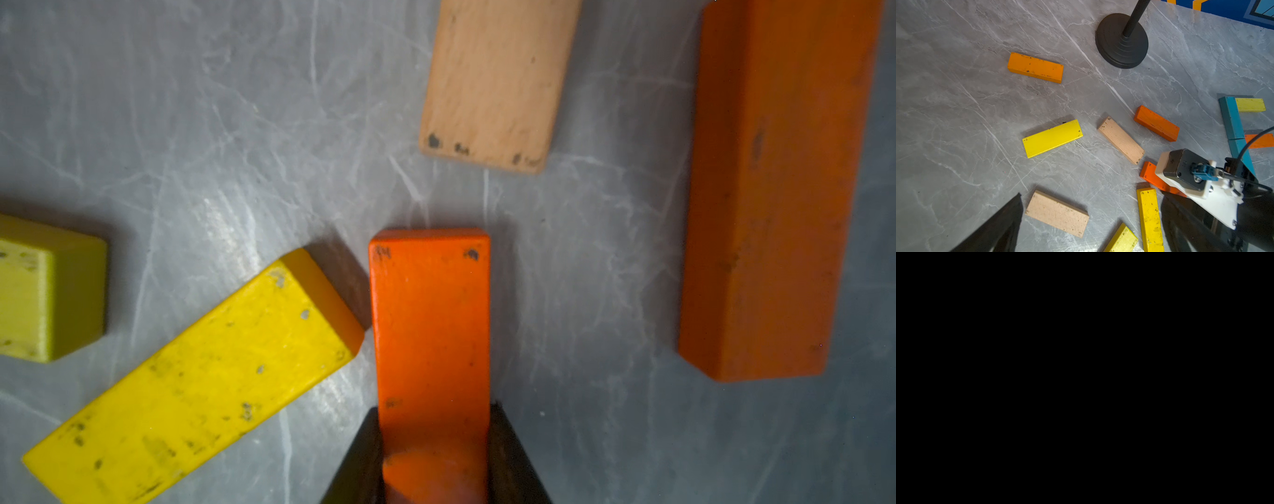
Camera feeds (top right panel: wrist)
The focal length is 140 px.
Please state the horizontal and vertical adjustment that aligns the gripper's axis with the tan block at (1057, 213). [cm] Answer in JSON. Count right and up as positive. -> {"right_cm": -5.2, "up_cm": -11.5}
How far in the gripper's pointing direction does the yellow bar at (1249, 105) lie beyond the fingertips (cm)? Answer in JSON. -> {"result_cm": 25.4}
What forward advance puts the fingertips level with the tan block at (1057, 213) (cm)? Answer in JSON. -> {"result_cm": 6.5}
left/right distance from the fingertips to the yellow bar at (1249, 105)
[cm] Answer in JSON. Use signs: + is right. -> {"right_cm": 36.9}
